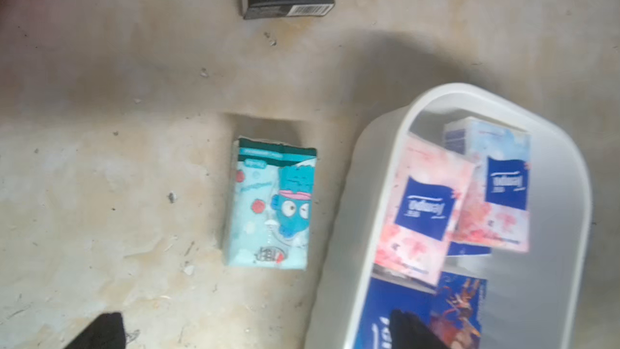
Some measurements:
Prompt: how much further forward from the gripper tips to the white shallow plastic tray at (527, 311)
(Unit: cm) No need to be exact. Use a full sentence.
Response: Projected onto the approach axis, the distance from the fingertips to the white shallow plastic tray at (527, 311) comes to 9 cm.

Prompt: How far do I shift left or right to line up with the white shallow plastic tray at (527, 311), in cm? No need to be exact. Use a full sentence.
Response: The side offset from the fingertips to the white shallow plastic tray at (527, 311) works out to 19 cm to the right.

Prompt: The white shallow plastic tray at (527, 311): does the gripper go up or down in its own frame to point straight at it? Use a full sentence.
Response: In the gripper's frame, the vertical direction toward the white shallow plastic tray at (527, 311) is down.

